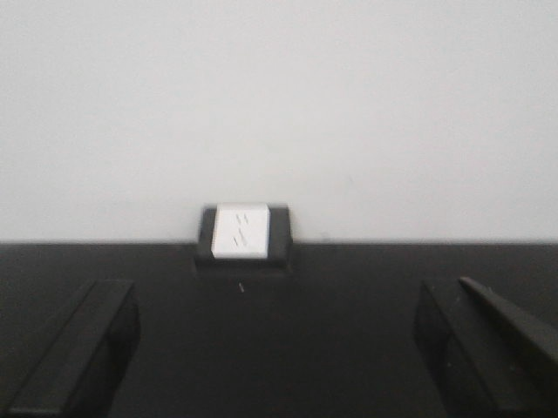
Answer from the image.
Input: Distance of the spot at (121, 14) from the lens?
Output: Estimated at 24.6in.
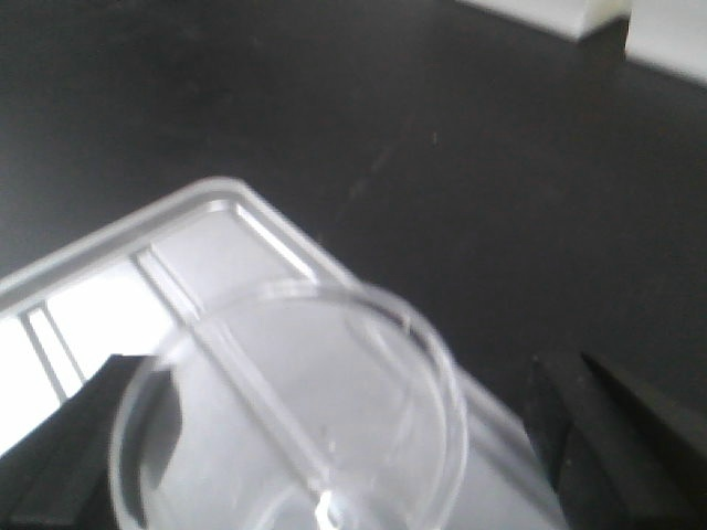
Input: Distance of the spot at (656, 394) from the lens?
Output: Estimated at 3.5in.
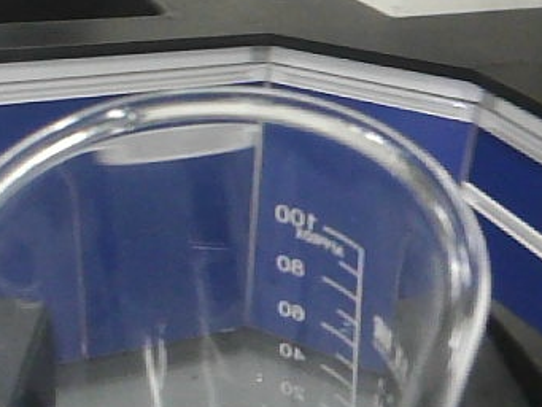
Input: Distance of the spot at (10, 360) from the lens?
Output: Estimated at 3.9in.
